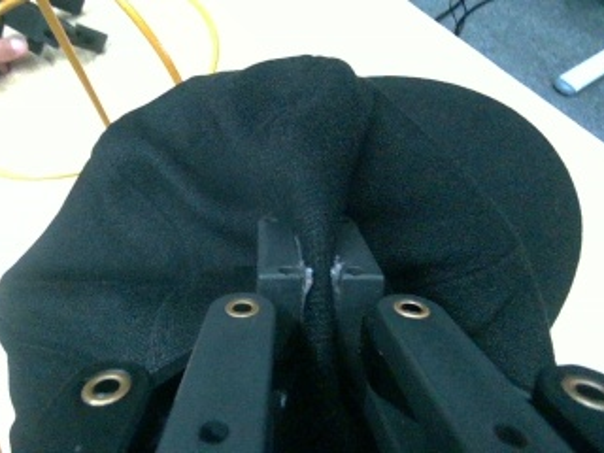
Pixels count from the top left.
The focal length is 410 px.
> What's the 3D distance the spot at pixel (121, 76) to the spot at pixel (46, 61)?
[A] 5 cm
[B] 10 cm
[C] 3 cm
[B]
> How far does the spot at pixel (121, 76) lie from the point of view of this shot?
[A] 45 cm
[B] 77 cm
[A]
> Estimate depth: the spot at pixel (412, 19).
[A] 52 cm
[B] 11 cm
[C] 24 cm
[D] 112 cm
[A]
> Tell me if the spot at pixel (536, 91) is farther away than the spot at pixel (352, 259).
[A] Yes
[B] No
[A]
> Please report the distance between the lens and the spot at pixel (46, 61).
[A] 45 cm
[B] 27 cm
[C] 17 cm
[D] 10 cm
[A]
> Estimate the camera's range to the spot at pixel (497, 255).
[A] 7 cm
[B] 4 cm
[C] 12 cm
[C]
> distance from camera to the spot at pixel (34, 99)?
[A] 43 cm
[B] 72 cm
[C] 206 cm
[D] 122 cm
[A]
